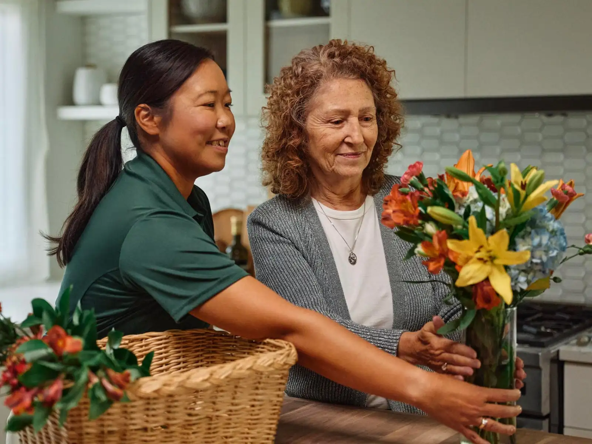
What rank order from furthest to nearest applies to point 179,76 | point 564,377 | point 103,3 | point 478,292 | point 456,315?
point 103,3 → point 564,377 → point 456,315 → point 179,76 → point 478,292

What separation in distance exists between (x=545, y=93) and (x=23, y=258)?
2676mm

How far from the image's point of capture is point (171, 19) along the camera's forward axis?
3426 millimetres

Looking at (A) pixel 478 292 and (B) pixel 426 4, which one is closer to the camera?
(A) pixel 478 292

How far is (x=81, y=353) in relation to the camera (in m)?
0.89

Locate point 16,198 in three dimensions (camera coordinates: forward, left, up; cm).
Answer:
(373, 144, 12)

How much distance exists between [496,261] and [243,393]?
41 centimetres

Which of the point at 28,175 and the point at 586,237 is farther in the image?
the point at 28,175

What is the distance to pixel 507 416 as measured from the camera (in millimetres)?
1112

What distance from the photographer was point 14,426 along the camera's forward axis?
91cm

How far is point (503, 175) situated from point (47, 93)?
334 centimetres

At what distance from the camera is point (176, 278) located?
1.15m

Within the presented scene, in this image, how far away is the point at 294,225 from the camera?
171cm

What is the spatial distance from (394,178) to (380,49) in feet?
3.90

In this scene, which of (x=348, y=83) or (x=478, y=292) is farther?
(x=348, y=83)

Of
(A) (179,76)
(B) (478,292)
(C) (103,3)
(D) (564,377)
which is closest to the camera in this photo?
(B) (478,292)

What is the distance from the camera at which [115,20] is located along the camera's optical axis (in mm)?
4055

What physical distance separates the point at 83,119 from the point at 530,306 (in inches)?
100

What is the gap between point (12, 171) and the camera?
3.72 metres

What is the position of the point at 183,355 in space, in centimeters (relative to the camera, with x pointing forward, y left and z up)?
(133, 21, -24)

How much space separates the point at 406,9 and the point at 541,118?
2.50 feet

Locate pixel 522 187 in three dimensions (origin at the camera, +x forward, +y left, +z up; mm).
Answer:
(1059, -330, 51)

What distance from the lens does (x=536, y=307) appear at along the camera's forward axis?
3.04m
